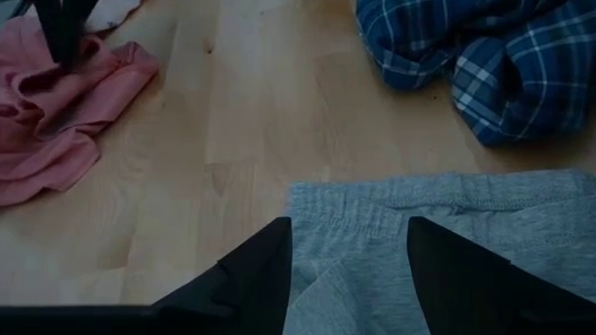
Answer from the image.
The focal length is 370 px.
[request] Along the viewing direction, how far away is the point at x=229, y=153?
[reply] 25.8 centimetres
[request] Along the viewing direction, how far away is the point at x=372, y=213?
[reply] 20.9 centimetres
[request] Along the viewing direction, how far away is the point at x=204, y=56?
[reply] 33.1 centimetres
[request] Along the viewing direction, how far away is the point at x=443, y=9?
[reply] 22.5 centimetres
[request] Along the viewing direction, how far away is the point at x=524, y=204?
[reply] 19.4 centimetres
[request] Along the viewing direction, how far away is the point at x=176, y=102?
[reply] 30.0 centimetres
